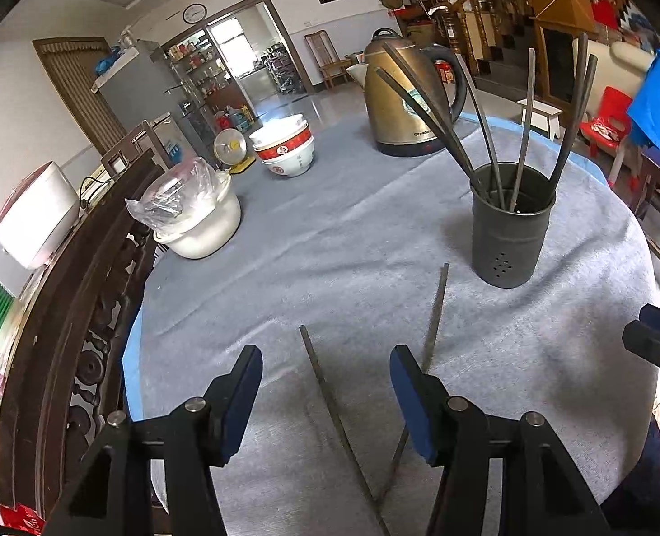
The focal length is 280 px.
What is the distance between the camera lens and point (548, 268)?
0.762 feet

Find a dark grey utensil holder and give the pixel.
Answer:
(510,229)

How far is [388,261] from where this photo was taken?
317 millimetres

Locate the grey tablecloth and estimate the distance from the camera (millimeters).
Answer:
(324, 240), 381 millimeters

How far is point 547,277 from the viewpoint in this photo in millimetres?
225

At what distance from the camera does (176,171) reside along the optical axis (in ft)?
1.297

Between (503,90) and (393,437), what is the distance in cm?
292.6

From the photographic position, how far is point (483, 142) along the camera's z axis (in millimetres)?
414

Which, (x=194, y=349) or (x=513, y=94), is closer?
(x=194, y=349)

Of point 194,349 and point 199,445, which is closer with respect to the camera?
point 199,445

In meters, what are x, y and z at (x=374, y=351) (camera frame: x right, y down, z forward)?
(0.043, 0.079, 0.252)

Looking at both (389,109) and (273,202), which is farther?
(273,202)

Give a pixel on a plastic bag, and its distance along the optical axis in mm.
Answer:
(193, 213), 401 mm

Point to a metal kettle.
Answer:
[399, 104]

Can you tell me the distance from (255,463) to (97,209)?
58.0 centimetres

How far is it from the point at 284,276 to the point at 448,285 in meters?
0.205

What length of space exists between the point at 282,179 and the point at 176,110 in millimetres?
2440

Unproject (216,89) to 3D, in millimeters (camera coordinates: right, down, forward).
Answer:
(-1698, -2746, 3339)

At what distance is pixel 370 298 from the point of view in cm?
29.3

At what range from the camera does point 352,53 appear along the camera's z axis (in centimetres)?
342.2

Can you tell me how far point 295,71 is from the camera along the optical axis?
375.1 centimetres
